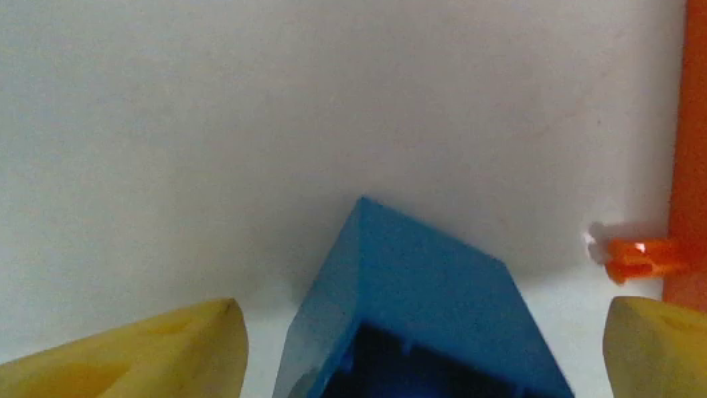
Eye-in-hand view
(1) How far am I from the blue lego at pixel column 415, row 338, measured at the fingertips? No need to be exact.
Solution: 34 mm
